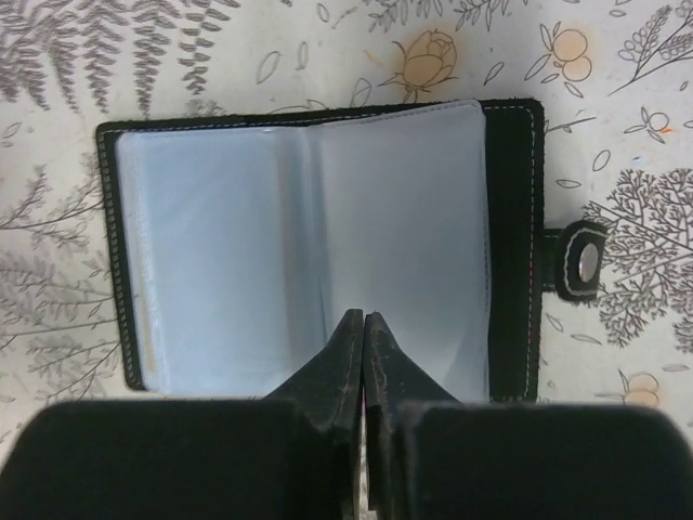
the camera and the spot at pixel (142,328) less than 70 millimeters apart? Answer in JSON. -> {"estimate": false}
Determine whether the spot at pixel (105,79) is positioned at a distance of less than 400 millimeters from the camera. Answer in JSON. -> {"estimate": true}
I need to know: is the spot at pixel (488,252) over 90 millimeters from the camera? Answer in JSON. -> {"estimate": true}
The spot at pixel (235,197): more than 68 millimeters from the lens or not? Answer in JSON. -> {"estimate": true}
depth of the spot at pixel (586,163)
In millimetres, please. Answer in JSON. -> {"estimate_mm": 148}
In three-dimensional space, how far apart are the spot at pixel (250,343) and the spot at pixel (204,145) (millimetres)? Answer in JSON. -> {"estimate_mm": 71}
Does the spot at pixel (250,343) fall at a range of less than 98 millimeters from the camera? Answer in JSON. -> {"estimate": false}
